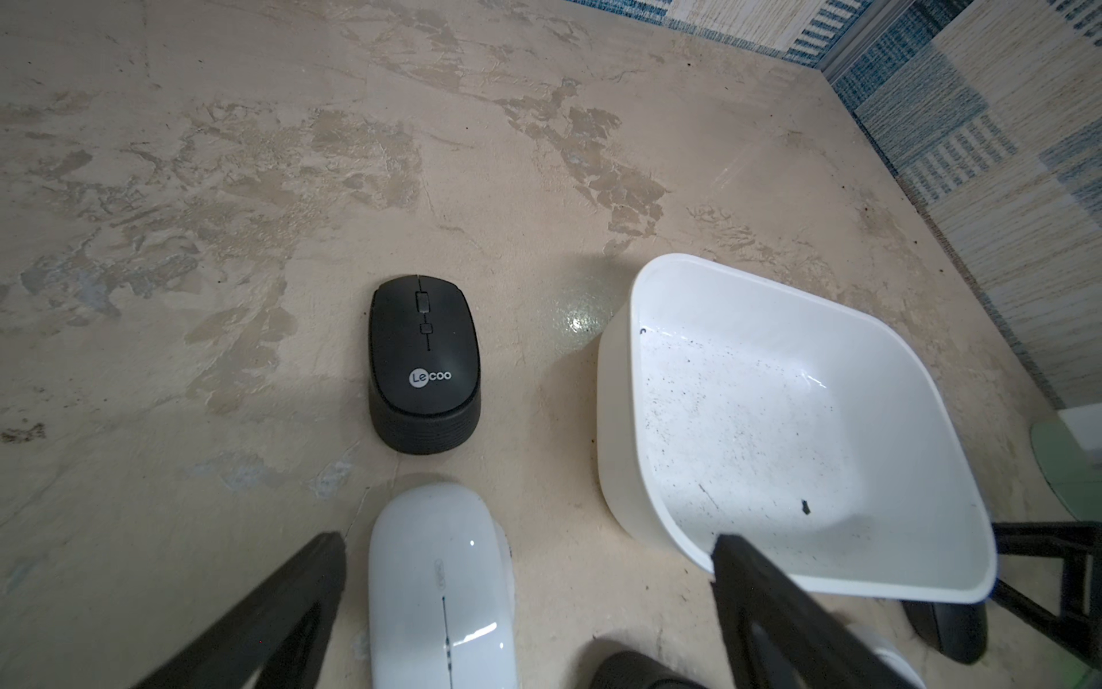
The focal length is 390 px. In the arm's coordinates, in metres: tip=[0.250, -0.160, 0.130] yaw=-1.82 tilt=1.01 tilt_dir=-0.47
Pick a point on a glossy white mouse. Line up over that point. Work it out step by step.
Glossy white mouse: at (442, 589)
Spot straight below the gripper: (471, 556)
Error right in the picture ≈ -0.011 m
Error up in the picture ≈ -0.011 m
Picture right, in the arm's axes = (cos(yaw), sin(yaw)) = (cos(-1.82), sin(-1.82)) = (-0.247, -0.969)
Picture up, in the arm's axes = (-sin(yaw), cos(yaw)) = (0.969, -0.247)
Move = error right × picture right + error up × picture up = -0.011 × (-0.247, -0.969) + (-0.011) × (0.969, -0.247) = (-0.008, 0.013) m
New position = tip + move = (0.250, -0.160) + (-0.008, 0.013) = (0.242, -0.147) m
Length of the move = √((-0.008)² + 0.013²) = 0.015 m
Lined up before moving (within 0.02 m)? 0.015 < 0.02, so yes
